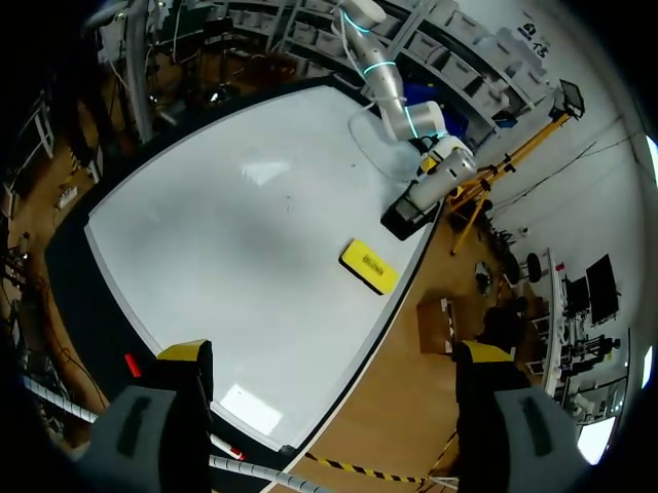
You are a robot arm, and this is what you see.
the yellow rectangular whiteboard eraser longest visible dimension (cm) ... 11.6
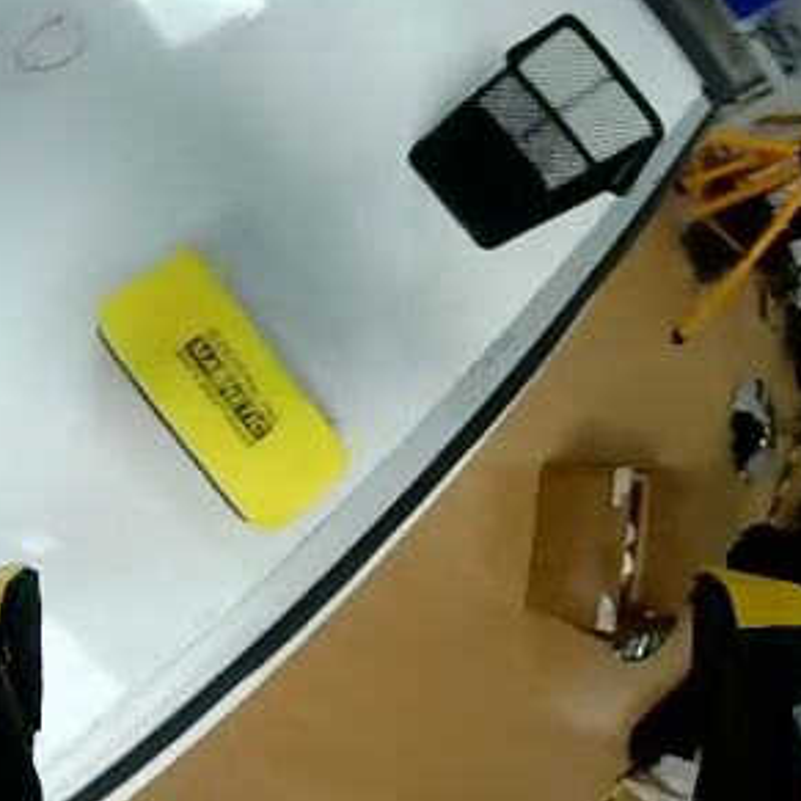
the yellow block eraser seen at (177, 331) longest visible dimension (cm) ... 10.9
